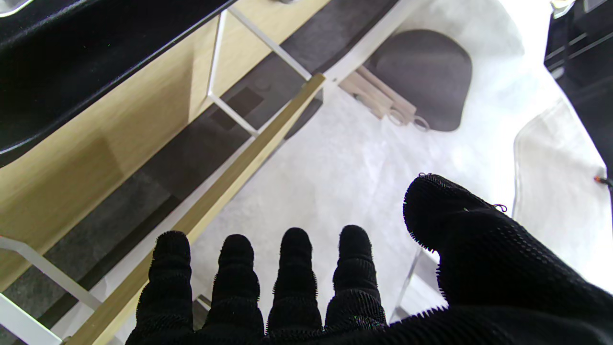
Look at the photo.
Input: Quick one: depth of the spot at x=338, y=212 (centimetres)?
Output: 54.2cm.
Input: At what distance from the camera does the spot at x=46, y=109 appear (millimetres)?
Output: 164mm.
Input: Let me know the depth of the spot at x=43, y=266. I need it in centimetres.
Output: 33.9cm.
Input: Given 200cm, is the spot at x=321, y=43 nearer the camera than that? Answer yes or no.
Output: Yes.
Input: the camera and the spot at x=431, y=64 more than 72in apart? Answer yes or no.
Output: No.
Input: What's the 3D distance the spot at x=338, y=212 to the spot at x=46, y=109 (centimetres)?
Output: 46.5cm.
